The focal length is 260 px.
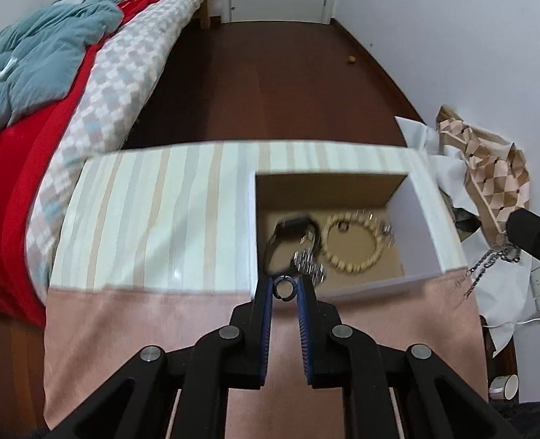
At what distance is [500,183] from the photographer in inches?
20.40

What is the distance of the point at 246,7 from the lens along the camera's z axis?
1.564 m

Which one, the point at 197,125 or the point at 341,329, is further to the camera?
the point at 197,125

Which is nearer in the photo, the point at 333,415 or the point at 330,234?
the point at 333,415

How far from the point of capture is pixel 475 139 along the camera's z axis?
0.631 metres

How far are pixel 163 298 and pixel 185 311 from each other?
0.029 m

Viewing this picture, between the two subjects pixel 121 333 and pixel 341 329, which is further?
pixel 121 333

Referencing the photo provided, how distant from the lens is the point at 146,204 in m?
0.302

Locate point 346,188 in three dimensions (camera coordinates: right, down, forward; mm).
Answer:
(84, -34, 273)

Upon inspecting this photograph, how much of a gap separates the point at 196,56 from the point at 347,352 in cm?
171.0

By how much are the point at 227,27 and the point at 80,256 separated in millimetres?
2068

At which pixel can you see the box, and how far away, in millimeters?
(419, 224), 240 millimeters

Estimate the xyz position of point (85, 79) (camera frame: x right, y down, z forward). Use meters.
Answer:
(-0.417, -0.306, 0.397)

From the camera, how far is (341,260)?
0.904 feet

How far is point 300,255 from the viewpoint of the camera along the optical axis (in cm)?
26.0

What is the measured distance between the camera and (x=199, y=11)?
57.18 inches

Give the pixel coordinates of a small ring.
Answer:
(284, 288)

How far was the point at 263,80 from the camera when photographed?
1182mm

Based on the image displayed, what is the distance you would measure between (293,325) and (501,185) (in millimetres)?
737
